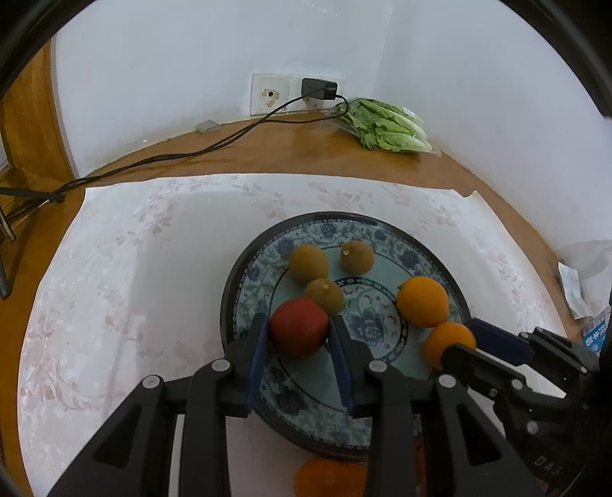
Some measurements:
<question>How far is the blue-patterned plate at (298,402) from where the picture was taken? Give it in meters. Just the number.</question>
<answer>0.104</answer>
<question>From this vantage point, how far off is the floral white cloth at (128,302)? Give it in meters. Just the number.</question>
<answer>0.128</answer>
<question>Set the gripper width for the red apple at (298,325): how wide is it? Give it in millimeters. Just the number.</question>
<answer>31</answer>
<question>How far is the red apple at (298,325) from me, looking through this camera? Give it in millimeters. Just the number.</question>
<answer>108</answer>
